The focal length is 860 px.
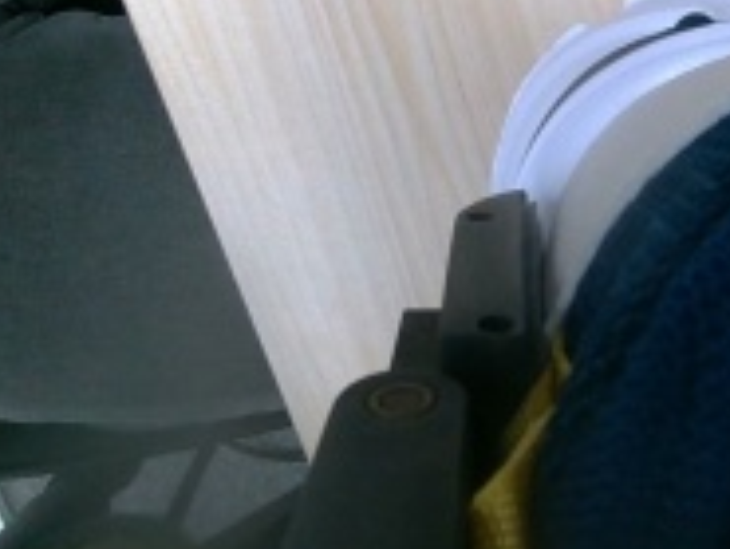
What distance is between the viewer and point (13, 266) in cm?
38.0

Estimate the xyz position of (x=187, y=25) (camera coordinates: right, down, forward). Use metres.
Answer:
(-0.049, -0.071, 0.253)

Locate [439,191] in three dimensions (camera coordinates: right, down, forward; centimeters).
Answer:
(2.2, -2.4, 24.3)

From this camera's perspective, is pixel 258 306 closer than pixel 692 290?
No

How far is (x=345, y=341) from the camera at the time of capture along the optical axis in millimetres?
265

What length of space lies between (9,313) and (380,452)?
347mm

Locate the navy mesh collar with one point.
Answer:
(704, 302)

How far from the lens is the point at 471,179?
23.9cm

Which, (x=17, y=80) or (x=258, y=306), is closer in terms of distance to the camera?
(x=258, y=306)

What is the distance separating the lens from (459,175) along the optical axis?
0.786 ft

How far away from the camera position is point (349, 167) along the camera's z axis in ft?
0.82

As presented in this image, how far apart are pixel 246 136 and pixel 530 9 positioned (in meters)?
0.09

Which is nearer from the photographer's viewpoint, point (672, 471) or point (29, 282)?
point (672, 471)

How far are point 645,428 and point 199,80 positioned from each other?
0.21 meters

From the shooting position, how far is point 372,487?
66 mm

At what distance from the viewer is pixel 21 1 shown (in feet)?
1.41

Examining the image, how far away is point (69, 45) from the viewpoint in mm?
404

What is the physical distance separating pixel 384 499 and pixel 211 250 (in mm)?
304
